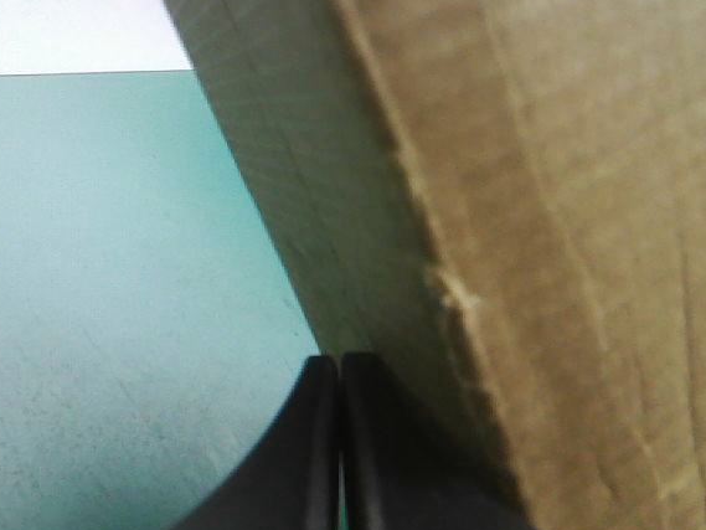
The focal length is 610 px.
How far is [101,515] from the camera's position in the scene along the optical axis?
0.368m

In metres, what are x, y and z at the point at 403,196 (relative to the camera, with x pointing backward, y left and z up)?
(-0.063, -0.005, 0.007)

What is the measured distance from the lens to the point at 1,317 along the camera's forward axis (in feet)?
1.377

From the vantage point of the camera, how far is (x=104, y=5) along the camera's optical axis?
0.816 meters

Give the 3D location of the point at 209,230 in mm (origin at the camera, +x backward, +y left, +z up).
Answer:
(-614, 145, 35)

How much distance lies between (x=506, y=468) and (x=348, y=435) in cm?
2.8

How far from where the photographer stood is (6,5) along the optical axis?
2.353ft

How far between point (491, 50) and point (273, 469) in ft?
0.182

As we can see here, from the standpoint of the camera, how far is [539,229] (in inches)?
2.74

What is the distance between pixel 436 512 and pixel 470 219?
1.26 inches

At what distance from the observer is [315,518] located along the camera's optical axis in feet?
0.223

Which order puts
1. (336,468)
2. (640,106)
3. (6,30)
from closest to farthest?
1. (640,106)
2. (336,468)
3. (6,30)

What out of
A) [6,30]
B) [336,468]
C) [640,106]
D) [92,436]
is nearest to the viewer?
[640,106]

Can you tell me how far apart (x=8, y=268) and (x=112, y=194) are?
143 mm

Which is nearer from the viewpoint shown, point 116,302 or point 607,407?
point 607,407

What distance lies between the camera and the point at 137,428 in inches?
16.42

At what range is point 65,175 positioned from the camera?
557 millimetres

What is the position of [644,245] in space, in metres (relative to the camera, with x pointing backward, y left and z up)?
(-0.077, -0.036, 0.003)

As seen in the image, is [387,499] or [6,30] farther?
[6,30]

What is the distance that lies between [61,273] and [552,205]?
1.559ft

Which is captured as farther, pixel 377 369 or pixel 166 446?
pixel 166 446

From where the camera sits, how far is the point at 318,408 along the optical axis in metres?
0.094

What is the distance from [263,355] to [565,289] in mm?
470
